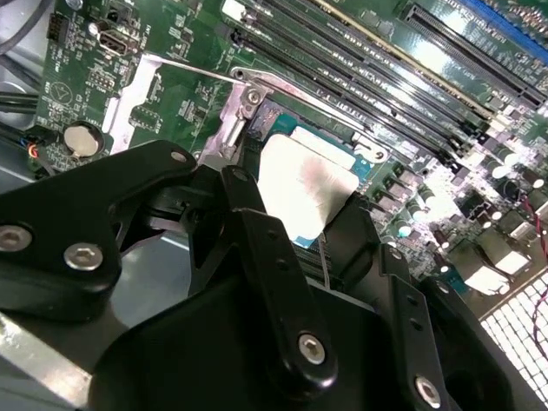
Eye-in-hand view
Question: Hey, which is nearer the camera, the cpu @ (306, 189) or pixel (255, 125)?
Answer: The cpu @ (306, 189)

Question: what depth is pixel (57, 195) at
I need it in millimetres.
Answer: 70 mm

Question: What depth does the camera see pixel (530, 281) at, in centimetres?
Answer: 20.9 cm

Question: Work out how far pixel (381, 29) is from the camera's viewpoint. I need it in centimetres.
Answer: 17.1 cm

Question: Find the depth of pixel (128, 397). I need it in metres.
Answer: 0.050 m

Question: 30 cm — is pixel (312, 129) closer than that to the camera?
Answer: Yep

